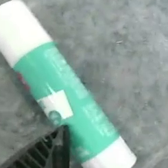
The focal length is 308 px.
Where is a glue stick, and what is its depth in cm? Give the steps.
Position in the image: (57, 87)
Opposite edges: (40, 106), (79, 78)
Size in pixels = √((79 - 40)² + (106 - 78)²) = 48 px
Real size ≈ 2.0 cm
Distance from the camera = focal length · real size / size in pixels = 308 · 2.0 / 48 = 12.8 cm
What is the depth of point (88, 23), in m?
0.15
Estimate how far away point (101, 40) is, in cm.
15.0
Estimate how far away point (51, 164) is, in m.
0.11
